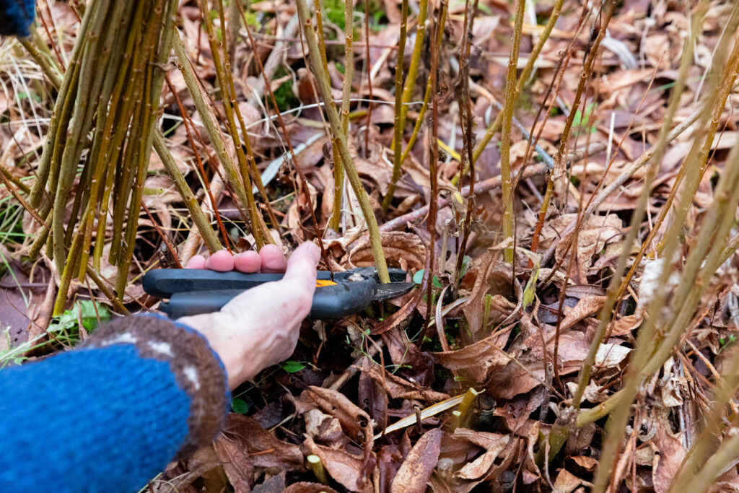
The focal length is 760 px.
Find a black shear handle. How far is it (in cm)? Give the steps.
Position in the image: (318, 309)
Edge pixels: (159, 306), (372, 299)
Size in the image = √((372 − 159)² + (306 − 299)²) = 213 px
Physical size ≈ 15.6 cm
Distance from the camera = focal length × physical size / size in the image = 760 × 15.6 / 213 = 55.7 cm
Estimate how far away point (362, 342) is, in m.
0.627
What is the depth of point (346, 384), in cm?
63.3
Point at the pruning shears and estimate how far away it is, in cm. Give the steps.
Position in the image: (232, 284)
Edge pixels: (145, 289), (410, 289)
Size in the image = 410 − 145 = 265 px
Physical size ≈ 19.9 cm
Distance from the camera = focal length × physical size / size in the image = 760 × 19.9 / 265 = 57.1 cm
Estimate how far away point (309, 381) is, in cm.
63.4
